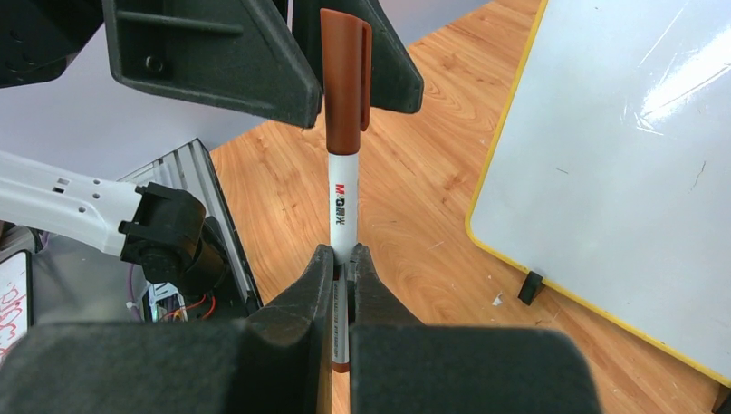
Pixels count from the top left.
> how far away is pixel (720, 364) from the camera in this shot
297 millimetres.
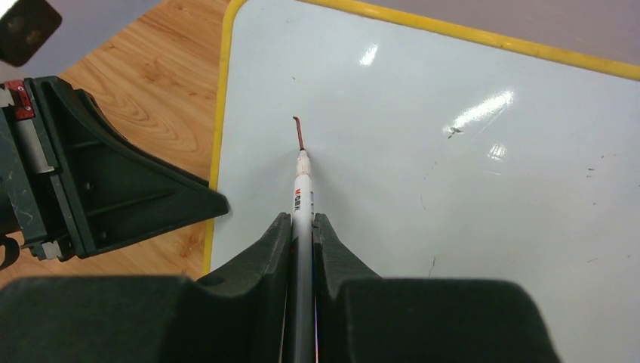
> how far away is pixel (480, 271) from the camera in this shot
199 millimetres.
